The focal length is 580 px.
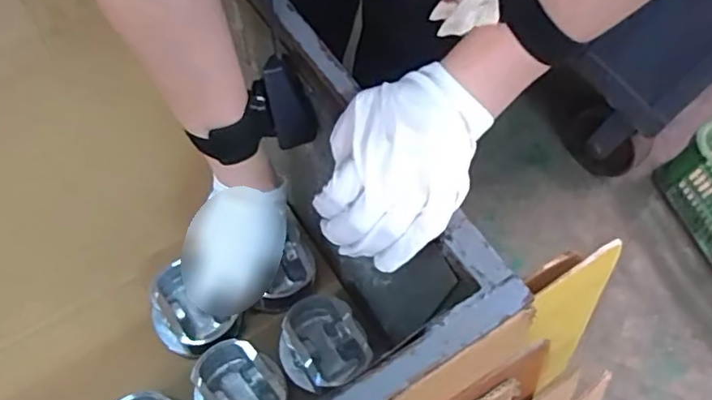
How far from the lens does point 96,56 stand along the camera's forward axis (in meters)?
0.756

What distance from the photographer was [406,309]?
0.523 meters

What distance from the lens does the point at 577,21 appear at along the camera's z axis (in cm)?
37.1

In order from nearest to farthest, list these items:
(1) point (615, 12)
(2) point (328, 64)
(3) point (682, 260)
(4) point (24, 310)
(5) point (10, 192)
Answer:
(1) point (615, 12), (2) point (328, 64), (4) point (24, 310), (5) point (10, 192), (3) point (682, 260)

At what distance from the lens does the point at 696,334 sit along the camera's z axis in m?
1.138

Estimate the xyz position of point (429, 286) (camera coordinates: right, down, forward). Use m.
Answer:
(0.055, 0.070, 0.462)

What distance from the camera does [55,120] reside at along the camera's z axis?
71.2cm

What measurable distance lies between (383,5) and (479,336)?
1.007ft

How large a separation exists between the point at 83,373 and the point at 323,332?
10.17 inches

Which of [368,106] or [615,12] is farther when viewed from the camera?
[368,106]

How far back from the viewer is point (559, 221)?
49.11 inches

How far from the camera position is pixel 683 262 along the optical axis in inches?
47.08

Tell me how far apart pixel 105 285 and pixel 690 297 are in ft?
3.519

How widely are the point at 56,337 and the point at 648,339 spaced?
1.012 metres

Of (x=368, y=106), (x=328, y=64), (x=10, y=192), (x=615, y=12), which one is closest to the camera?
(x=615, y=12)

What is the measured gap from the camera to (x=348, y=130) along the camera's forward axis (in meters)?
0.409

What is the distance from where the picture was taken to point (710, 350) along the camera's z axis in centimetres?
113.8

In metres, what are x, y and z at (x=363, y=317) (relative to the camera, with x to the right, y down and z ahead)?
(0.006, 0.132, 0.638)

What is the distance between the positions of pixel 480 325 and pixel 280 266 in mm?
300

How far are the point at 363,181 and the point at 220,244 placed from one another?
0.680 feet

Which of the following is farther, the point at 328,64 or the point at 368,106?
the point at 328,64

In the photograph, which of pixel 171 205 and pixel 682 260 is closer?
pixel 171 205

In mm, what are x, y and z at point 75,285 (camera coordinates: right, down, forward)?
(-311, 94, 606)
